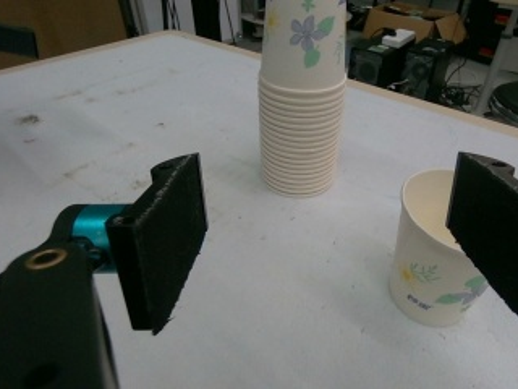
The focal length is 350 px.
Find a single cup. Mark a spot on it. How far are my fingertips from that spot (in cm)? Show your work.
Where the fingertips would meet: at (327, 214), depth ≈ 11.2 cm
Single cup: at (429, 260), depth ≈ 18.6 cm
Forward = object depth - fingertip depth = 18.6 - 11.2 = 7.4 cm
Right of the fingertips ≈ 6.0 cm
Down from the fingertips ≈ 2.9 cm
Total distance = √(forward² + right² + down²) = √(7.4² + 6.0² + 2.9²) = 10.0 cm
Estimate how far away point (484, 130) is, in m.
0.43
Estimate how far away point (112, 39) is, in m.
1.85
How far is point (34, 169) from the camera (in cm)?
34.1
